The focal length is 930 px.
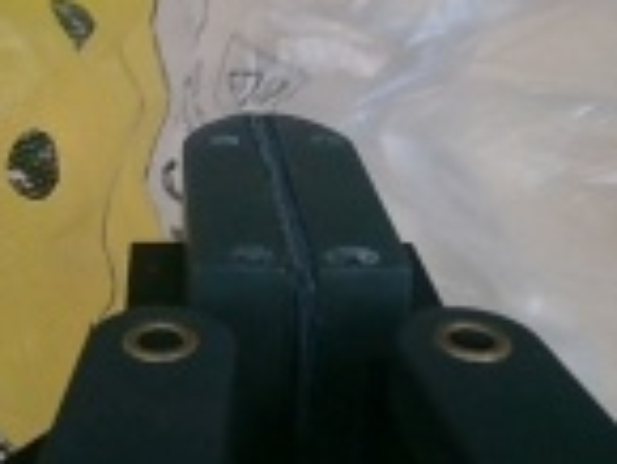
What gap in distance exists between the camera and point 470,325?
0.261 ft

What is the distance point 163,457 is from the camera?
0.062 metres

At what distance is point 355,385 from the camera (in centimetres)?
8.8

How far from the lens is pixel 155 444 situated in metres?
0.063

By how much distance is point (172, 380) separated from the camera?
2.76 inches

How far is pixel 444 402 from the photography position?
69mm

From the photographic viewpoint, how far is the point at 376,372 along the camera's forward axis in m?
0.087

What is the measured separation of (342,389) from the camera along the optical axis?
0.088 metres
